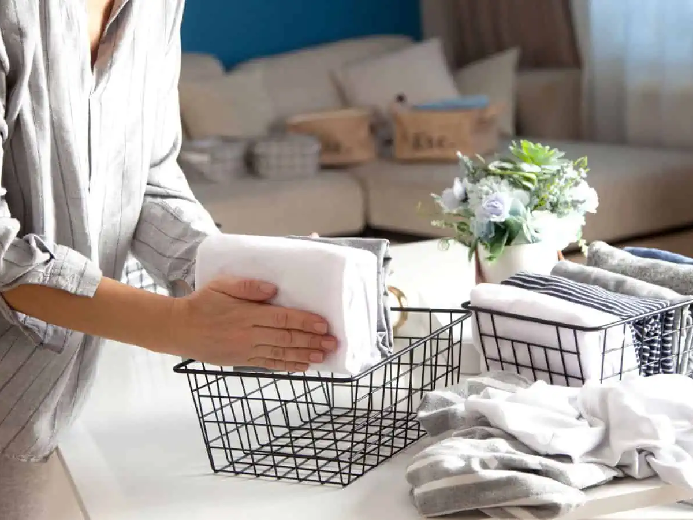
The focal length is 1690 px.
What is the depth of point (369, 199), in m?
5.275
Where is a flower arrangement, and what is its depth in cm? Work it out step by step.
Location: (517, 200)
Edges: (432, 222), (593, 189)
Size in pixels = √((593 − 432)² + (222 − 189)²) = 164 px
Physical size ≈ 22.6 cm
Depth = focal length × physical size ÷ size in pixels = 1690 × 22.6 ÷ 164 = 232.9 cm
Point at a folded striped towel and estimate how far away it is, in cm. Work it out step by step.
Location: (618, 306)
Edges: (518, 273), (674, 347)
Size in pixels = √((674 − 518)² + (347 − 273)²) = 173 px
Physical size ≈ 19.8 cm
Depth = focal length × physical size ÷ size in pixels = 1690 × 19.8 ÷ 173 = 193.4 cm
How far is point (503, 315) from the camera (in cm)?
195.7
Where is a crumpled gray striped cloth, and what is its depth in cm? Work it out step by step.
Location: (491, 463)
Edges: (418, 420), (585, 498)
Size in pixels = √((585 − 418)² + (498 − 420)²) = 184 px
Physical size ≈ 18.5 cm
Depth = focal length × physical size ÷ size in pixels = 1690 × 18.5 ÷ 184 = 169.9 cm
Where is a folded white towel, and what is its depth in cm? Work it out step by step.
Location: (308, 288)
Edges: (212, 236), (376, 327)
Size in pixels = √((376 − 212)² + (327 − 236)²) = 188 px
Physical size ≈ 19.8 cm
Depth = focal length × physical size ÷ size in pixels = 1690 × 19.8 ÷ 188 = 178.0 cm
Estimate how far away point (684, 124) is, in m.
5.317
